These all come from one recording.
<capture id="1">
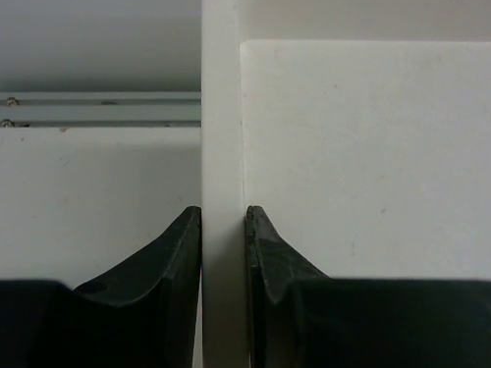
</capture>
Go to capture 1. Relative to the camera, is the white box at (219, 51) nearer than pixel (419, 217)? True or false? True.
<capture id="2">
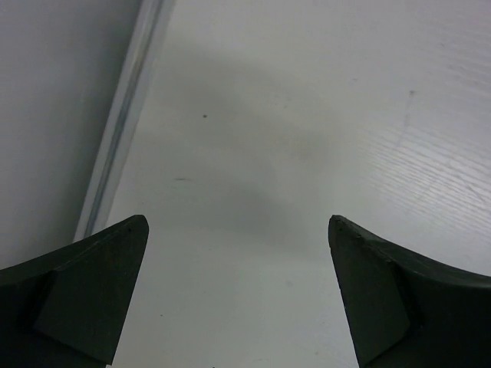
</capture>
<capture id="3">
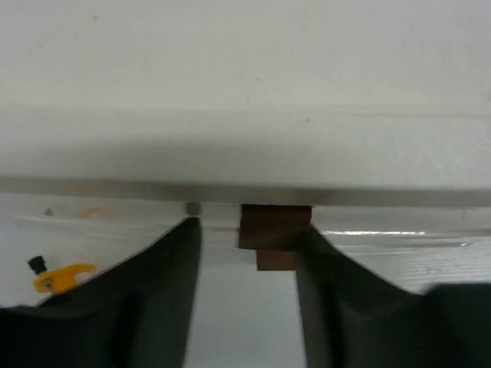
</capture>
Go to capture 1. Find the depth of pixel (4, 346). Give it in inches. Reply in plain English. It's about 1.2 inches away.
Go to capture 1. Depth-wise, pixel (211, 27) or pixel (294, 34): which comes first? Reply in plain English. I'd say pixel (211, 27).
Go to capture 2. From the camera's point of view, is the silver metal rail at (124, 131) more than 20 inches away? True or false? False.
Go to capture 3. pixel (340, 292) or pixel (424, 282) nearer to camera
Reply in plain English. Pretty sure it's pixel (340, 292).
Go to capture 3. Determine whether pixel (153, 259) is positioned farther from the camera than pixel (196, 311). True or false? False.
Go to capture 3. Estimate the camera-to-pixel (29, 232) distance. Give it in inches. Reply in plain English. Depth: 13.1 inches.
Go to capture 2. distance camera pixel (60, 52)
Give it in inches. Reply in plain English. 9.8 inches from the camera.
